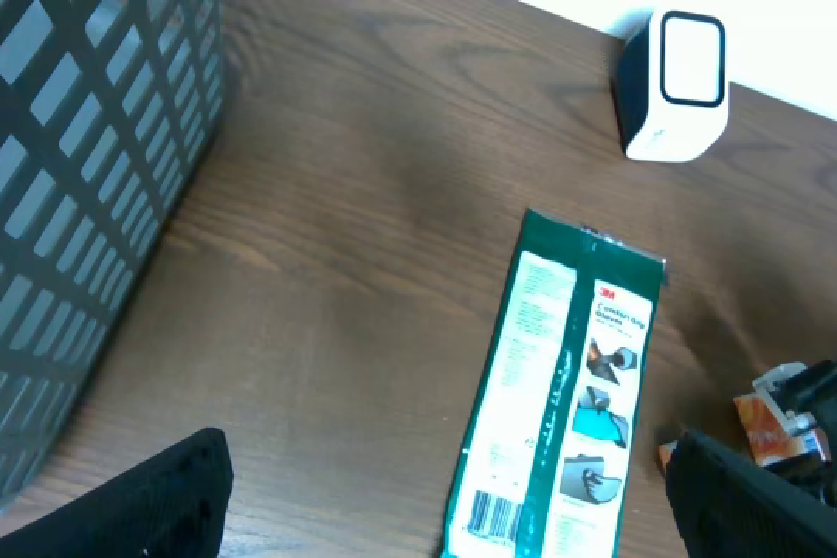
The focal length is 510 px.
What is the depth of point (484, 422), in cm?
38.5
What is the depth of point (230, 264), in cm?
38.2
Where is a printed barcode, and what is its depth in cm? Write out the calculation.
Location: (493, 524)
Edge pixels: (471, 511), (516, 522)
Span in the image = sqrt((516 - 471)**2 + (522 - 511)**2) = 46 px
Actual span ~ 3.4 cm
Distance = focal length * actual span / span in the image = 510 * 3.4 / 46 = 37.7 cm
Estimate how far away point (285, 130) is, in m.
0.424
